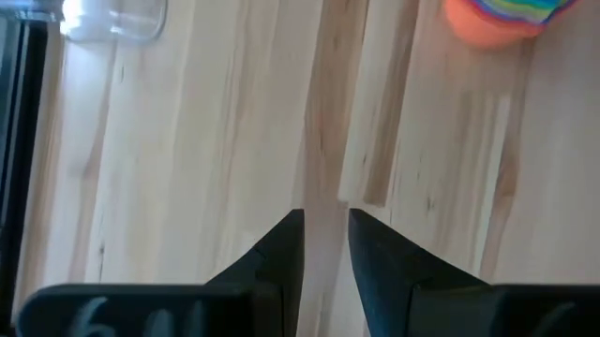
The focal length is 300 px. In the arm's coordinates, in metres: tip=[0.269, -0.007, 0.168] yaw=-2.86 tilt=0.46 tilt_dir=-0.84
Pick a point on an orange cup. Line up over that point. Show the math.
Orange cup: pixel (488, 33)
Going straight down, the gripper lands at: (353, 202)
Gap right in the image ≈ 0.106 m
Gap up in the image ≈ 0.131 m
Image right, in the arm's axes = (cos(yaw), sin(yaw)) = (cos(-2.86), sin(-2.86)) = (-0.961, -0.278)
Image up, in the arm's axes = (-sin(yaw), cos(yaw)) = (0.278, -0.961)
Move = gap right × image right + gap up × image up = 0.106 × (-0.961, -0.278) + 0.131 × (0.278, -0.961) = (-0.065, -0.155) m
Goal = tip + move = (0.269, -0.007) + (-0.065, -0.155) = (0.204, -0.162) m
Distance to move = √((-0.065)² + (-0.155)²) = 0.168 m
Already lined up (within 0.02 m)? 0.168 ≥ 0.02, so no
